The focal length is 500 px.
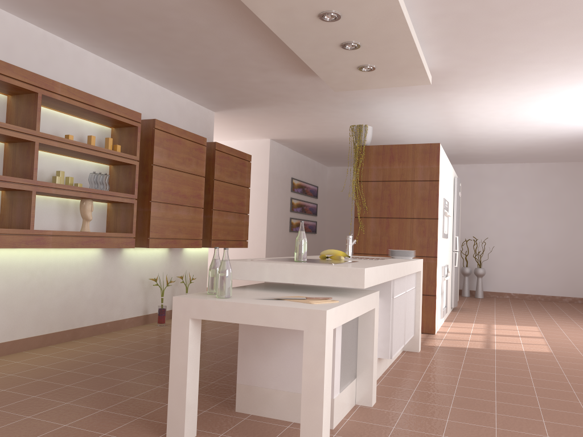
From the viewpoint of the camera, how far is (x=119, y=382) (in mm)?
3142

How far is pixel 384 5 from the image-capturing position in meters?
3.05

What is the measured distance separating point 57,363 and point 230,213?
2.87 metres

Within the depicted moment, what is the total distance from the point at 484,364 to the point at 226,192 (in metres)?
3.35

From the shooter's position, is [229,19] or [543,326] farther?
[543,326]

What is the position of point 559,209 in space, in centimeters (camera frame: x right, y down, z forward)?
(481, -16, 905)

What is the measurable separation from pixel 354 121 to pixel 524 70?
96.2 inches

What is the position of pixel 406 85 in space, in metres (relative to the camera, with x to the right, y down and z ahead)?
(1.04, -1.20, 4.55)

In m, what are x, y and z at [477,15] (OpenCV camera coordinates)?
(1.27, -1.38, 3.43)

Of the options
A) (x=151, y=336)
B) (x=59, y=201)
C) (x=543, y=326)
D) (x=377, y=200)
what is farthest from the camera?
(x=543, y=326)

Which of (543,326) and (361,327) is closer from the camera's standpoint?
(361,327)

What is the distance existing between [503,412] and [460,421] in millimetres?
348

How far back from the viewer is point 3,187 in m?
3.25

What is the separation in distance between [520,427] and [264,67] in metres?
3.50

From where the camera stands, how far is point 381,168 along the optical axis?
552 centimetres

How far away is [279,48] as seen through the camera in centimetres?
417

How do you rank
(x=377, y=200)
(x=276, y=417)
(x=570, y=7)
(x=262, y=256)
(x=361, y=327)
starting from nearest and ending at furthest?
(x=276, y=417), (x=361, y=327), (x=570, y=7), (x=377, y=200), (x=262, y=256)

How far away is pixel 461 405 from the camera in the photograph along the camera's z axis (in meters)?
2.92

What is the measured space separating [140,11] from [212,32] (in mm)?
556

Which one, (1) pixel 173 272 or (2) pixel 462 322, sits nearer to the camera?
(1) pixel 173 272

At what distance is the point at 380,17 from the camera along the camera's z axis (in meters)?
3.22

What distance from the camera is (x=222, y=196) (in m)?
5.85

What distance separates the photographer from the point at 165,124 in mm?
4823
